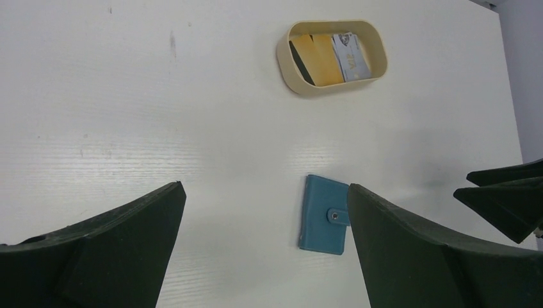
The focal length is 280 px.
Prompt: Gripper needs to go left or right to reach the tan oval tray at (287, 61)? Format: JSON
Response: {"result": "right"}

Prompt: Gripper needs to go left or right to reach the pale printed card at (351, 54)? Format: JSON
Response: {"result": "right"}

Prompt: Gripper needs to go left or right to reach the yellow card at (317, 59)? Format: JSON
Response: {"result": "right"}

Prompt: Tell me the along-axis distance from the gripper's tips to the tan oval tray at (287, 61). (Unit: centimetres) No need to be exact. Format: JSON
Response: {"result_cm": 28}

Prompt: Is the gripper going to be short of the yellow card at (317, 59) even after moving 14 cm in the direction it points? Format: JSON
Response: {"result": true}

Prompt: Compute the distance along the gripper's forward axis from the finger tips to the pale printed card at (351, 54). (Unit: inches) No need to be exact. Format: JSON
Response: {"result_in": 14}

